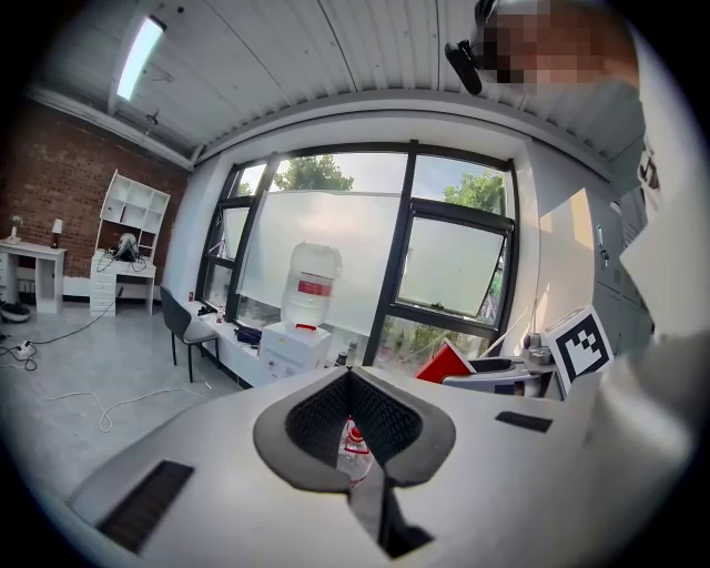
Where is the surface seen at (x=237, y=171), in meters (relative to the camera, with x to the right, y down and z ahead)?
(-1.850, -1.824, 2.094)

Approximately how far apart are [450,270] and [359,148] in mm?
1503

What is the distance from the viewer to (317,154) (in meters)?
1.621

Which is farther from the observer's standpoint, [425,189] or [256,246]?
[256,246]

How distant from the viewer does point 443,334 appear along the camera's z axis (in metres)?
1.206

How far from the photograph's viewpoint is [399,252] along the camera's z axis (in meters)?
1.211

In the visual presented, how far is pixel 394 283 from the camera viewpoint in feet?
3.955

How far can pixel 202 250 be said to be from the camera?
198.3 centimetres

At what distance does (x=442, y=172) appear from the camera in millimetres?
1217

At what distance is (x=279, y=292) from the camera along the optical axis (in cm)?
161.1

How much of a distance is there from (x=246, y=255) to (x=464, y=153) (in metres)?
2.541

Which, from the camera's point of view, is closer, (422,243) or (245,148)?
(422,243)

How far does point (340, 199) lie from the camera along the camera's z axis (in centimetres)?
149.7

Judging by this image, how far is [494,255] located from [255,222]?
245.8 centimetres

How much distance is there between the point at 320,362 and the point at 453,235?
1.327 metres

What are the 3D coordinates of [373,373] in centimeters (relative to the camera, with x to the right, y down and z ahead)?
(1.3, 5.7, 9.8)

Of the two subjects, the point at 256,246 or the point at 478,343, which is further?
the point at 256,246
